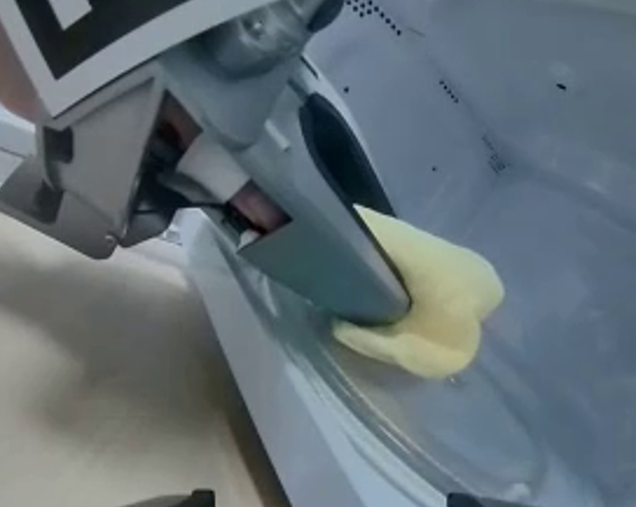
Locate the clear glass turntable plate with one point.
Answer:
[513, 410]

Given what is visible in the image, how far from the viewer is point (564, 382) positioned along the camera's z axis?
25.5 centimetres

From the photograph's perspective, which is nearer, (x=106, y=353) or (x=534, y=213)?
(x=106, y=353)

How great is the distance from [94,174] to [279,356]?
0.286 feet

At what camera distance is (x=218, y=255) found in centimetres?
17.7

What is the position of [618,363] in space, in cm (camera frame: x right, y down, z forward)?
(24.8, 8.0, 22.8)

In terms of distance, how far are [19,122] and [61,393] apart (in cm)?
16.7

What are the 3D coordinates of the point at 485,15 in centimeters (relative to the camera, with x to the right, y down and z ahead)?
(10.0, -14.9, 19.1)

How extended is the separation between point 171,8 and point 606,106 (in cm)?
24.4

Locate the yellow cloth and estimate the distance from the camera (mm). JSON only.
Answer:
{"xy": [429, 307], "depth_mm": 146}

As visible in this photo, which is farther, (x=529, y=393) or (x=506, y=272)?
(x=506, y=272)

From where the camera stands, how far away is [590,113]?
20.2 cm

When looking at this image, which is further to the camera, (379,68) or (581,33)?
(379,68)

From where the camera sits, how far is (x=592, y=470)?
0.200 meters

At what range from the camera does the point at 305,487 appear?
0.314ft

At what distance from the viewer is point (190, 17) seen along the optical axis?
0.074 m

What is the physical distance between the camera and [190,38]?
9.5 cm

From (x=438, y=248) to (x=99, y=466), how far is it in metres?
0.159

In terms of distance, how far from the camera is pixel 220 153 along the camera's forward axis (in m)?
0.115
